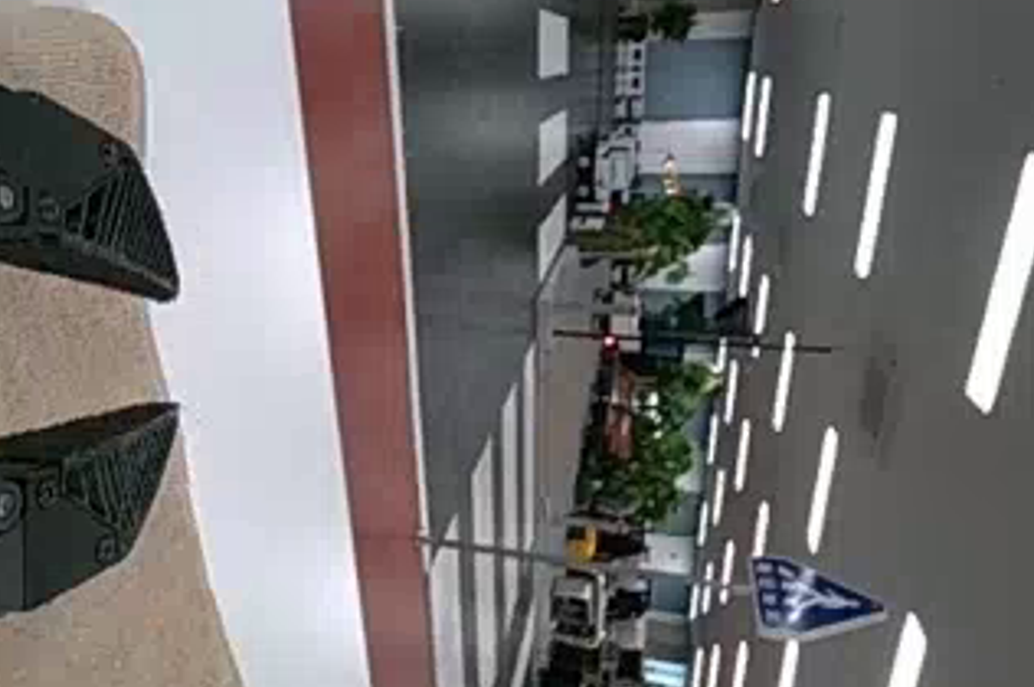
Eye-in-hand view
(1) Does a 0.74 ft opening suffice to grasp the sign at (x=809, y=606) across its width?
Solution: nope
